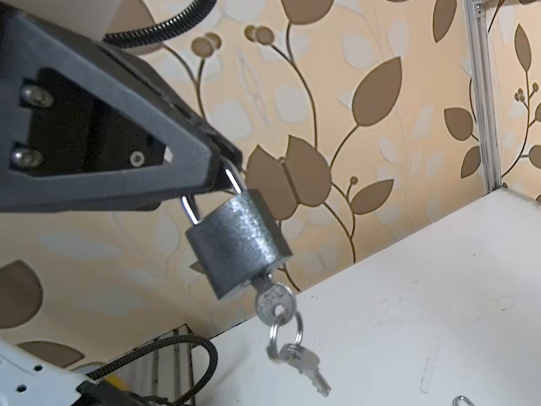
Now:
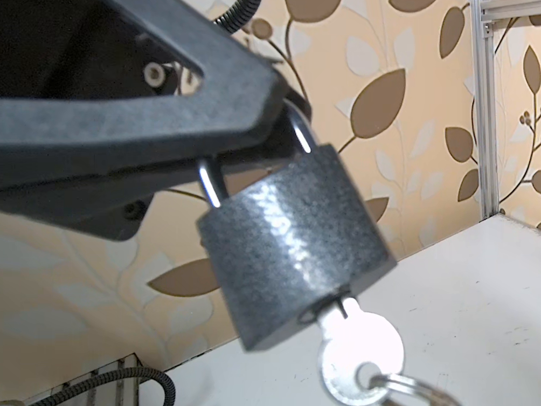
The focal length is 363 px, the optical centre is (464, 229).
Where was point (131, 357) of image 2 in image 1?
[183, 327]
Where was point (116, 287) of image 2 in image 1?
[165, 270]
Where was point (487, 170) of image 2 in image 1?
[488, 146]
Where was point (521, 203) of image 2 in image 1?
[520, 176]
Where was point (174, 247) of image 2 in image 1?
hidden
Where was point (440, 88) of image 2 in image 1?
[436, 71]
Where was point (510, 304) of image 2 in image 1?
[501, 274]
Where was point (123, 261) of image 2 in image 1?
[169, 250]
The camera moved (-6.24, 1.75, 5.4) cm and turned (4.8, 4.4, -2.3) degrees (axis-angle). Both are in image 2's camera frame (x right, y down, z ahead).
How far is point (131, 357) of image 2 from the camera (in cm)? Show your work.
Match in image 1: (183, 327)
Lens distortion: small, but non-square pixels can throw off triangulation
Estimated depth ≈ 54.9 cm
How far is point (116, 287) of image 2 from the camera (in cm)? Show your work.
Match in image 1: (165, 270)
Lens distortion: small
Without the rotation = (165, 270) rotated by (-4.8, -4.4, 2.3) degrees = (109, 292)
Shift in x = 109 - 116 = -7 px, too small to triangulate
Estimated depth ≈ 51.6 cm
